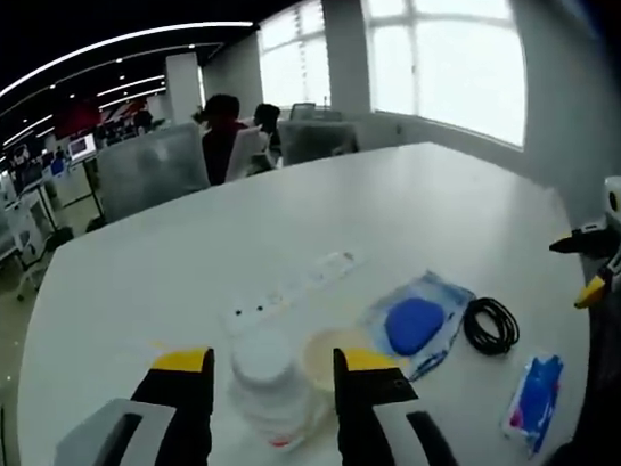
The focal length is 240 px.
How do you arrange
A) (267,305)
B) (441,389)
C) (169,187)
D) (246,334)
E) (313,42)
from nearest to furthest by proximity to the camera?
(441,389) < (246,334) < (267,305) < (169,187) < (313,42)

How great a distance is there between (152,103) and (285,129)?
5.601 metres

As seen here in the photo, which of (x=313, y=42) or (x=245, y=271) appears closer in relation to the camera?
(x=245, y=271)

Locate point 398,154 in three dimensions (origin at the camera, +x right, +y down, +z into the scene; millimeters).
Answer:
(465, -407, 1161)

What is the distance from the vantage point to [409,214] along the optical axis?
0.599 m

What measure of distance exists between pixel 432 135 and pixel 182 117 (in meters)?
5.094

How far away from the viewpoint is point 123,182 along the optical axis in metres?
0.737

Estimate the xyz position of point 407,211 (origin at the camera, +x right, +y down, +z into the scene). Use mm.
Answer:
(264, -58, 618)

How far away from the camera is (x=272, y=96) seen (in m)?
4.125

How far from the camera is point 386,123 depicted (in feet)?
8.632

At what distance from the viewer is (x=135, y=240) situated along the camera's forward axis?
535 mm

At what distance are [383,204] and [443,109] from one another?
2.212 metres

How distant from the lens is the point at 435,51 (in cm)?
174.9

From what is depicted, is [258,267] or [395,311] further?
[258,267]

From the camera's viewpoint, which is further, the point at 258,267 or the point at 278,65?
the point at 278,65

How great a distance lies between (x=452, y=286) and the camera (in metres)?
0.349

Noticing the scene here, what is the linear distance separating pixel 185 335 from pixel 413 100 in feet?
9.608

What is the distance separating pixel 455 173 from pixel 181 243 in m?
1.083

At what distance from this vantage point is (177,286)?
0.395 meters

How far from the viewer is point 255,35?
362.4 centimetres

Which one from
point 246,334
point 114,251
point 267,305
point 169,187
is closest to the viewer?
point 246,334

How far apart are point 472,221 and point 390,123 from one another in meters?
2.448

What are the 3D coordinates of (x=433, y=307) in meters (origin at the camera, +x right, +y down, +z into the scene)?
(0.192, 0.112, 0.326)
